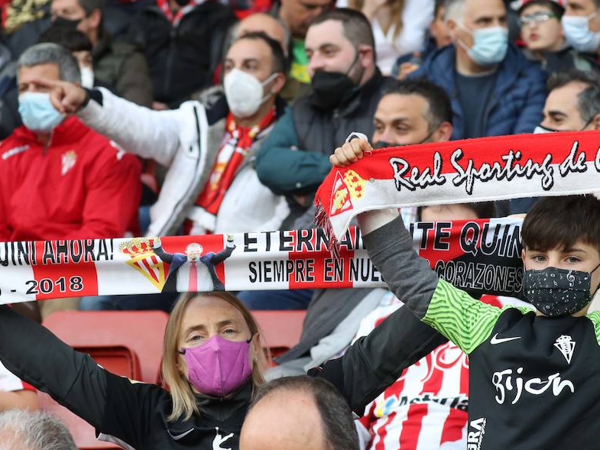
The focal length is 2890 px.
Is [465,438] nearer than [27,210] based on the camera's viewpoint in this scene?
Yes

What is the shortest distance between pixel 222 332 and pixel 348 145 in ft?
2.41

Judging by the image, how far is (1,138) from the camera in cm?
1495

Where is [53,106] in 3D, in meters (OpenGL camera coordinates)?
(-1.08, 0.52, -12.61)

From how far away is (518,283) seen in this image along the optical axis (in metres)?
8.35

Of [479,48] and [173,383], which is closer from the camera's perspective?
[173,383]

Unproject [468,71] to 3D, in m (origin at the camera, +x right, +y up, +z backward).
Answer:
(0.82, 0.75, -14.03)

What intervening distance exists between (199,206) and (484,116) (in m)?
1.41

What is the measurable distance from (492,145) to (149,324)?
3260mm

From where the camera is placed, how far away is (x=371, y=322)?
1035 centimetres

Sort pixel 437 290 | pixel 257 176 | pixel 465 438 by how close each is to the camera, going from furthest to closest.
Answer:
1. pixel 257 176
2. pixel 465 438
3. pixel 437 290

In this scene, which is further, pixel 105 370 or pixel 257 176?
pixel 257 176

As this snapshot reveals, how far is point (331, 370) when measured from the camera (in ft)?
26.6

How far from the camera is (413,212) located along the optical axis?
10.3m

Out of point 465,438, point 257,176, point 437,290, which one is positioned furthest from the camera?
point 257,176

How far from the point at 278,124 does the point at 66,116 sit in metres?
1.08

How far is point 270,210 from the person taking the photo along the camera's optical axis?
13369 millimetres

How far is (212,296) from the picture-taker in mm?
8432

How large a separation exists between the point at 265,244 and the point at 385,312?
80.5 inches

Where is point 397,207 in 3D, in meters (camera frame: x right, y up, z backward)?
(0.27, 0.05, -8.08)

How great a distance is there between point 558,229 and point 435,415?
2059mm

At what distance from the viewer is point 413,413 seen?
9472mm

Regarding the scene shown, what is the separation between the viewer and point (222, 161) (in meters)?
13.7
